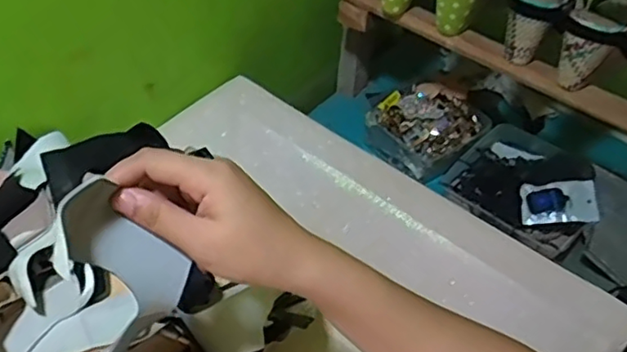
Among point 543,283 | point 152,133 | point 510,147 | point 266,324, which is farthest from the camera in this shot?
point 510,147

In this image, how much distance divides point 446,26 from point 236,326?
51.5 centimetres

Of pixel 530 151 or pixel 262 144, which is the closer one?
pixel 262 144

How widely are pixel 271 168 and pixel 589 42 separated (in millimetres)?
402

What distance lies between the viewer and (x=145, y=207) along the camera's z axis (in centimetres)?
33.1

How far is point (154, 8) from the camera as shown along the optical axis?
718 millimetres

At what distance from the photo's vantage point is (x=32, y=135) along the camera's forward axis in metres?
0.679

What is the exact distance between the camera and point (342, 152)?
2.654ft

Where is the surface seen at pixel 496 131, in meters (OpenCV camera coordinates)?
(0.284, -0.068, 0.966)

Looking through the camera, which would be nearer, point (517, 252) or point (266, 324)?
point (266, 324)

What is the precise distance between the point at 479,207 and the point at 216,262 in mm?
595

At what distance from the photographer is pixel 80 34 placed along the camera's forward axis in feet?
2.185

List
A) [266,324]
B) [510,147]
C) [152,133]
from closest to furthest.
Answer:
[266,324] < [152,133] < [510,147]

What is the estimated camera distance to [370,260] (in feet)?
2.364

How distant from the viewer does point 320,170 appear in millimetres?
795

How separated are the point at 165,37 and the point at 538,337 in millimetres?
554

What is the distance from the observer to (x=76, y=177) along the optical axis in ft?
1.803

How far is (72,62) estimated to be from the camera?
0.677 meters

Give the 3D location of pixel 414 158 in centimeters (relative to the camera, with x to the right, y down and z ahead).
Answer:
(15.4, -2.7, 95.2)

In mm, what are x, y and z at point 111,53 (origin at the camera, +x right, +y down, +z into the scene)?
(-231, -140, 707)

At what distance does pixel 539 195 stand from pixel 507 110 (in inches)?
11.91

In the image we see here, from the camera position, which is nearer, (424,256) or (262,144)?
(424,256)

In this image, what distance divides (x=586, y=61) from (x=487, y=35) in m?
0.145
